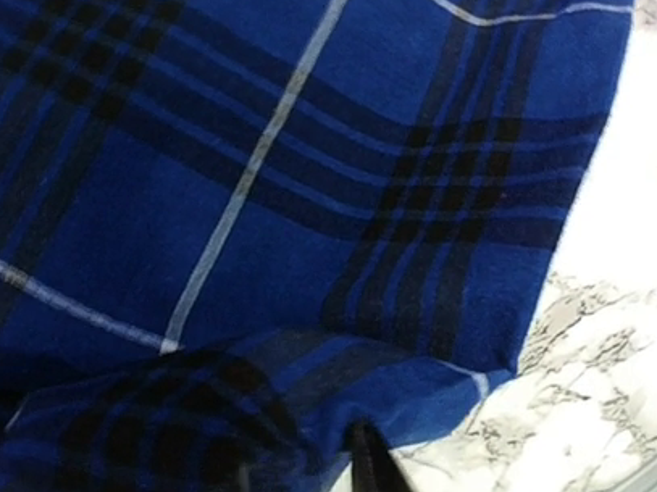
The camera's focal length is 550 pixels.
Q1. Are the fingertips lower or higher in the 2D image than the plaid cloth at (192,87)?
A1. lower

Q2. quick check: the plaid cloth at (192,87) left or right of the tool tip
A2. left

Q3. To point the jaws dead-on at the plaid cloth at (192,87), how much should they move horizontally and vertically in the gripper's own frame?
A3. 27 mm left, 50 mm up

